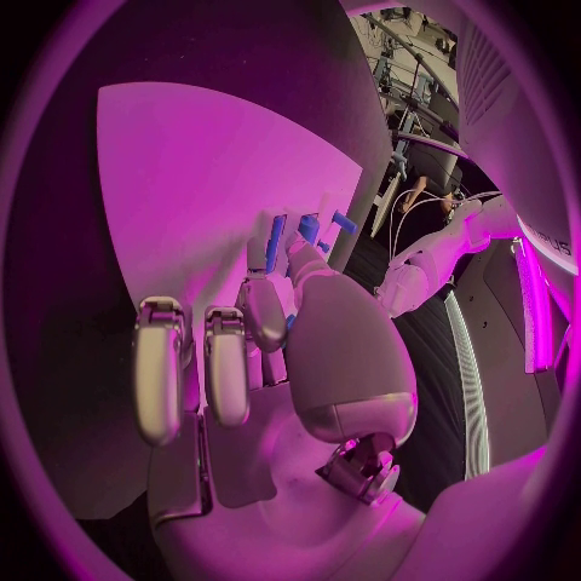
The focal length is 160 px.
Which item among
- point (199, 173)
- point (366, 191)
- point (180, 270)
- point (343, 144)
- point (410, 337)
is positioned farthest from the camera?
point (410, 337)

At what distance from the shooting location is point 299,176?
14.6cm

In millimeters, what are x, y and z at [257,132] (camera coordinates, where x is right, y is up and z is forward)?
(-20, 85, 89)

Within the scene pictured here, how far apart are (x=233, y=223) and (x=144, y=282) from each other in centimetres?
7.0

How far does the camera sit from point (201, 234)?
9.7cm

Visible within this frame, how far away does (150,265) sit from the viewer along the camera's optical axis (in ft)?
0.252

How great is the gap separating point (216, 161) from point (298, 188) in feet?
0.311

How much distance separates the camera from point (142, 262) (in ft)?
0.233

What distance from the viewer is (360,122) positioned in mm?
184

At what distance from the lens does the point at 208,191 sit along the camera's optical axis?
0.285ft

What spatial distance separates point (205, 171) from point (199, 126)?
2.2cm

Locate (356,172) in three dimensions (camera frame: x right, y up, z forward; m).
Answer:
(0.135, 0.182, 0.264)

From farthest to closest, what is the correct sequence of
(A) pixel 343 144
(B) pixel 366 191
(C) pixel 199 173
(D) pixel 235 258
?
(B) pixel 366 191, (A) pixel 343 144, (D) pixel 235 258, (C) pixel 199 173

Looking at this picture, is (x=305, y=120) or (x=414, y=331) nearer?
(x=305, y=120)

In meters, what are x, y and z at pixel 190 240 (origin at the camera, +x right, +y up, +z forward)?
(-0.062, 0.026, 0.093)

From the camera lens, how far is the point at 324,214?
0.747 feet

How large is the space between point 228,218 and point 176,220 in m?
0.039

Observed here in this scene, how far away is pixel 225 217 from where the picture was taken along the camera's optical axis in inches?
4.20

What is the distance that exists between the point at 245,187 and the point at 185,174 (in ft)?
0.148

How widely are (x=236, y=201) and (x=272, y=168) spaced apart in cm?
3.8

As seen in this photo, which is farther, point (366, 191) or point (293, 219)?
point (366, 191)

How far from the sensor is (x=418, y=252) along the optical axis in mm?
328

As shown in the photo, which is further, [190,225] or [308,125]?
[308,125]
